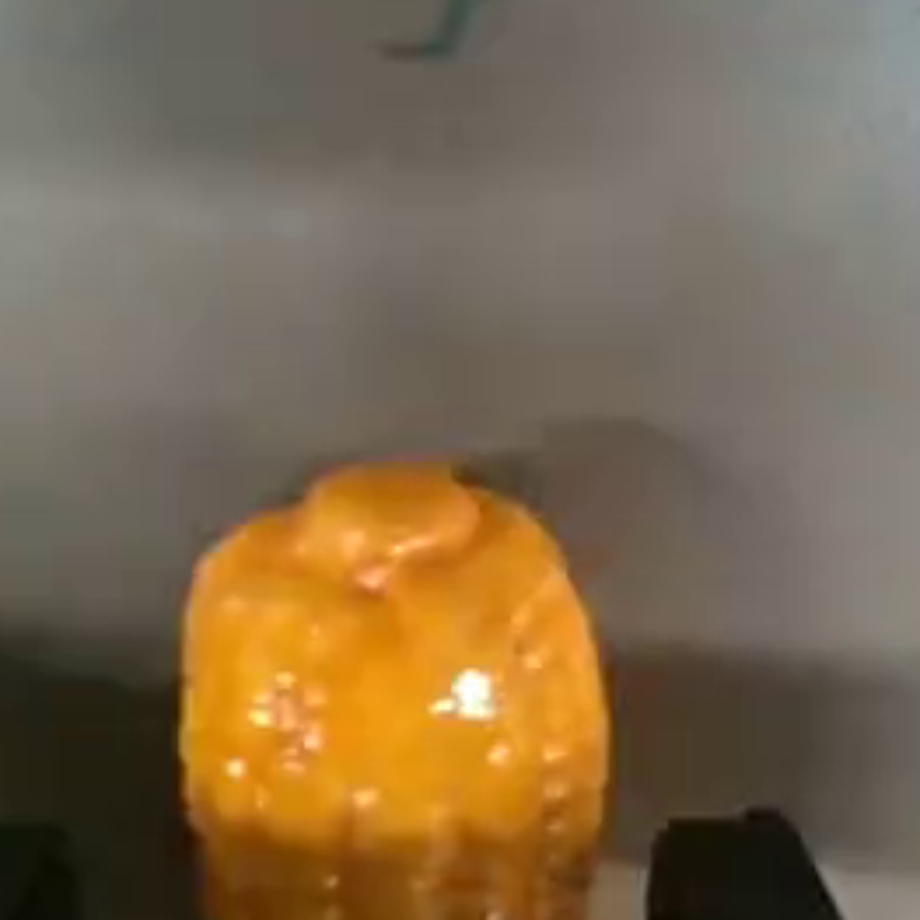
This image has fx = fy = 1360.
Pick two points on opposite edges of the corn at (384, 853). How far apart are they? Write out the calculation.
Actual size ≈ 4.2 cm
Edge pixels: (197, 853), (596, 853)
Size in the image = 596 - 197 = 399 px
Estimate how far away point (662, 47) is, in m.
0.146
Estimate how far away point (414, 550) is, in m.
0.132
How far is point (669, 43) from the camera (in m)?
0.146
